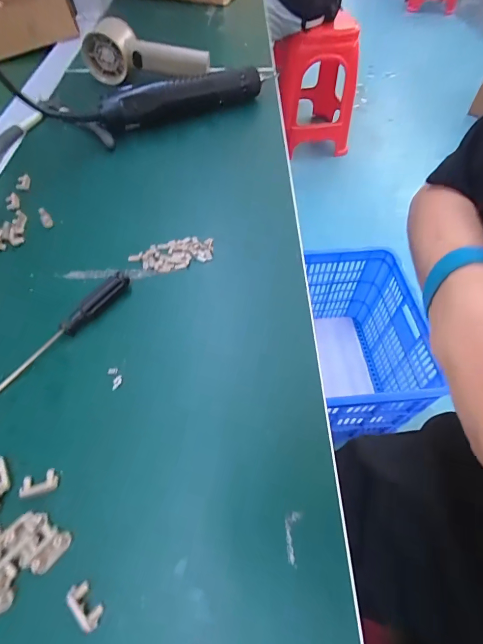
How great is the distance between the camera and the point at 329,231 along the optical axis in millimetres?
1880

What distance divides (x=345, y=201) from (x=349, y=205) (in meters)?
0.042

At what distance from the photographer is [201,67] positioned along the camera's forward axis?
0.434 m

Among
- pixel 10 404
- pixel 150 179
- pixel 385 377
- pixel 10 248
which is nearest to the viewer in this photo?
pixel 10 404

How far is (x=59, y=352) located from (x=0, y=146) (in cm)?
27.3

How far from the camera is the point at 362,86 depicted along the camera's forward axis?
1993 millimetres

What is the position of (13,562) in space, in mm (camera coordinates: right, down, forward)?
(-113, 119, 167)

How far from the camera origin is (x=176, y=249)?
0.286m

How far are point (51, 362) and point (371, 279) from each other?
35.21 inches

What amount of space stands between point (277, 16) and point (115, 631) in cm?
161.8

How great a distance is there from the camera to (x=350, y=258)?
2.878 feet

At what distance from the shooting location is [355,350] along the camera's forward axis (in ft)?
3.585

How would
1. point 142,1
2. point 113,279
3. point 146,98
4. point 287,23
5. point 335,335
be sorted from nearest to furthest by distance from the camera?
point 113,279
point 146,98
point 142,1
point 335,335
point 287,23

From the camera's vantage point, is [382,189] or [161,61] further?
[382,189]

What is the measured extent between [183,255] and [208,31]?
1.612 feet

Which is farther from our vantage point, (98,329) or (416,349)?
(416,349)

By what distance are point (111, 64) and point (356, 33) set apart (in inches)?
49.33

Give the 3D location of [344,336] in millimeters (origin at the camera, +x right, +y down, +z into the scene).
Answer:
(335, 47, 1093)

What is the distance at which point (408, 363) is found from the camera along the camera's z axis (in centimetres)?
80.9

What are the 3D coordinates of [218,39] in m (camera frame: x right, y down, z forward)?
(-0.038, -0.466, 0.555)

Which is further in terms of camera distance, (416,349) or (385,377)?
(385,377)

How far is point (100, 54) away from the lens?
1.411ft

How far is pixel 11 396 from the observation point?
0.217m
